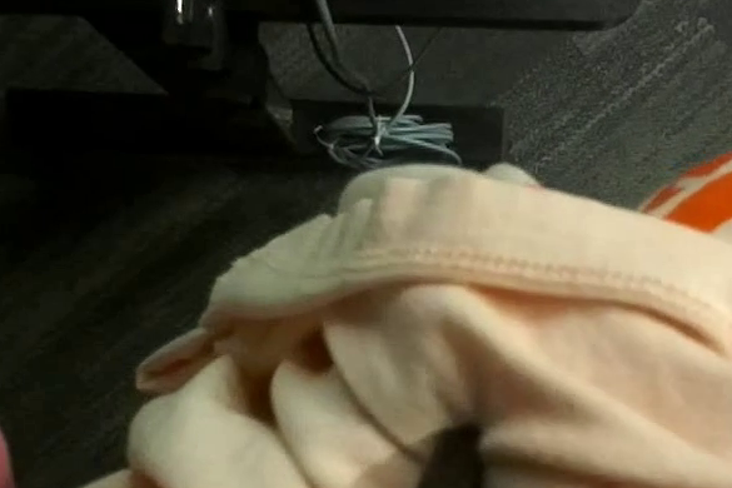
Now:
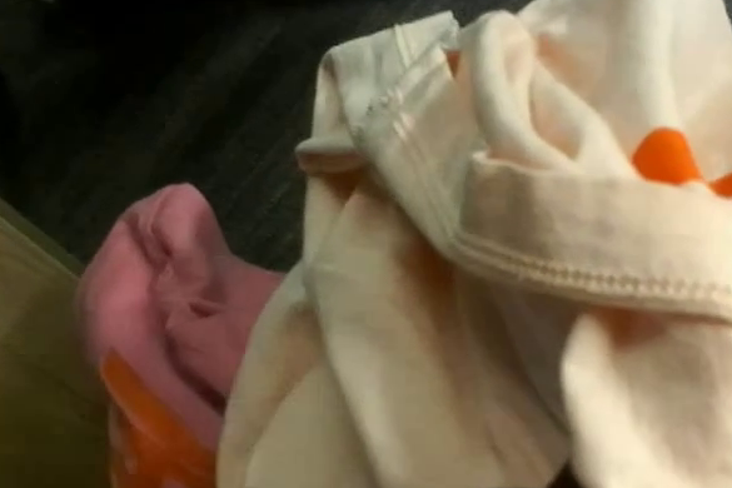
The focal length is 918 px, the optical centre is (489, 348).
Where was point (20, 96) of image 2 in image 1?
out of view
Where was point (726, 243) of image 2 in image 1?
moved
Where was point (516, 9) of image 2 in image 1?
hidden
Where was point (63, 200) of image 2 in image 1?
out of view
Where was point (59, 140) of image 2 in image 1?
out of view
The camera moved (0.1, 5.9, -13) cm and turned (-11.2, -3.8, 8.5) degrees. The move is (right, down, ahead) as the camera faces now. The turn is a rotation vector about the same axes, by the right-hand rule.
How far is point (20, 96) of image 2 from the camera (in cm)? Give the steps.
In image 1: out of view, so can't triangulate
Estimated depth ≈ 131.7 cm
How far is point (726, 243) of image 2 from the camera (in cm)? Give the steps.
In image 1: it moved, so can't triangulate
Estimated depth ≈ 13.5 cm
